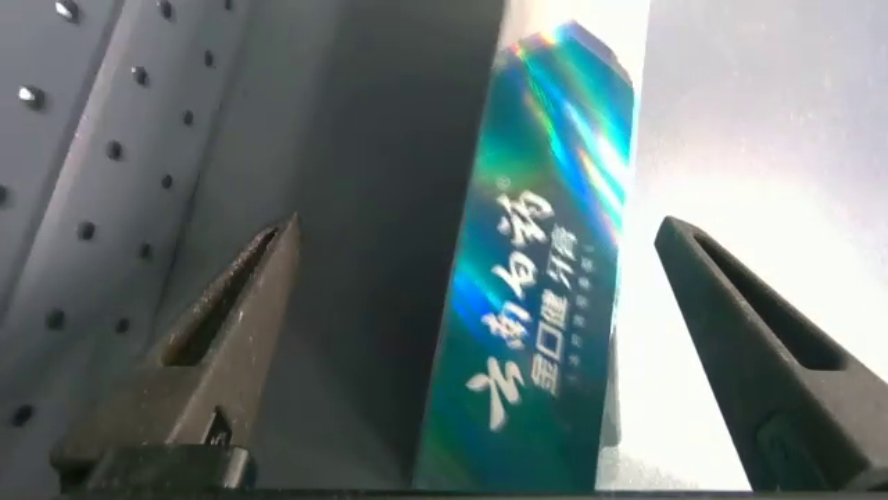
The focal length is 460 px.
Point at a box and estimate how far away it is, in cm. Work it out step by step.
Position in the image: (541, 292)
Endpoints: (457, 250), (618, 270)
Apparent size = √((618 - 457)² + (270 - 250)²) = 162 px
Physical size ≈ 3.7 cm
Distance from the camera = focal length × physical size / apparent size = 460 × 3.7 / 162 = 10.5 cm
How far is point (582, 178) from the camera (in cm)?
10.8
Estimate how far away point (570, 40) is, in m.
0.114
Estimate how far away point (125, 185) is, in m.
0.136
